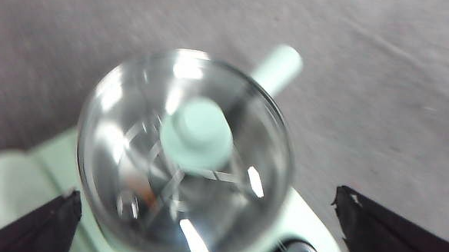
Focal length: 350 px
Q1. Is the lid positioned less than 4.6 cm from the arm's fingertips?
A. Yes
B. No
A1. B

